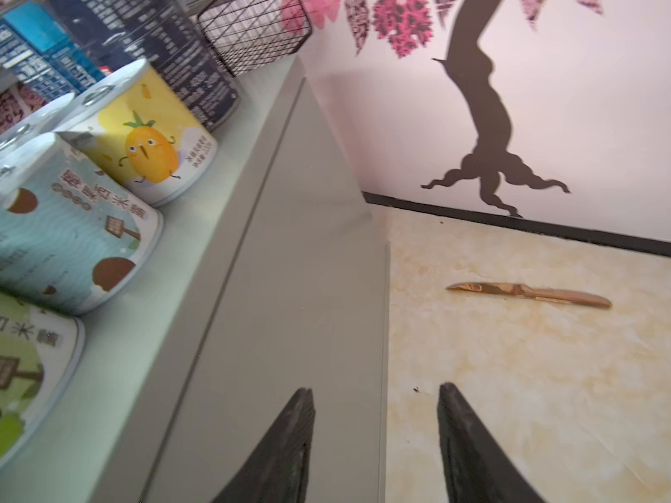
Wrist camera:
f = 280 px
Prompt: How much more forward travel do the fingers need to be level with the wooden knife located at (527,294)?
a) 14.9 centimetres
b) 27.8 centimetres
Response: b) 27.8 centimetres

Prompt: Left or right: which way must the jaws travel to line up with the wooden knife located at (527,294)?
a) left
b) right
Response: b) right

